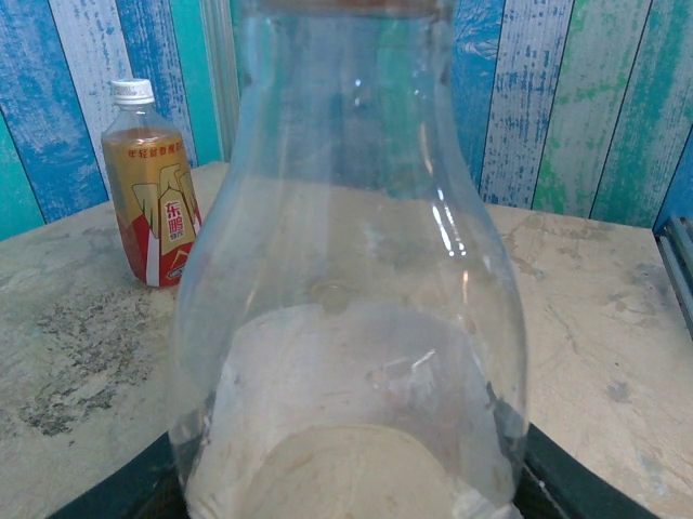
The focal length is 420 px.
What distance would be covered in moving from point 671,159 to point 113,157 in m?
0.642

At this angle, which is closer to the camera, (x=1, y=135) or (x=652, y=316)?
(x=652, y=316)

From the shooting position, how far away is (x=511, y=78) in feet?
1.890

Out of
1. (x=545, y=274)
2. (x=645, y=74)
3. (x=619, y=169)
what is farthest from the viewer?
(x=619, y=169)

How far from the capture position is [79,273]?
432mm

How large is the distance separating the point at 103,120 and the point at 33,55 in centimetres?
10.9

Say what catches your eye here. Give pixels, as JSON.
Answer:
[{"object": "clear bottle", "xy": [347, 325]}]

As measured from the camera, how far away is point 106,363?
315 mm

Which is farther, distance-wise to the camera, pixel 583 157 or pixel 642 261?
pixel 583 157

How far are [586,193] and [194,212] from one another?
52.7 centimetres

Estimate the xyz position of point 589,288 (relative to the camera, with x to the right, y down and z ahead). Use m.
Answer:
(0.235, 0.027, 0.409)

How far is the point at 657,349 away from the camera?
33.0 cm

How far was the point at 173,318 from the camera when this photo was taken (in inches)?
14.18

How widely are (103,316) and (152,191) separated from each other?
117 millimetres

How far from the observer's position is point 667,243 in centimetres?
52.6

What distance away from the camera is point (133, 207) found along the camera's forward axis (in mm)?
366

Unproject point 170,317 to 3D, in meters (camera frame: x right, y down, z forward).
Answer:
(-0.155, 0.050, 0.368)

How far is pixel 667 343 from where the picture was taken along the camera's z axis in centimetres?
33.8
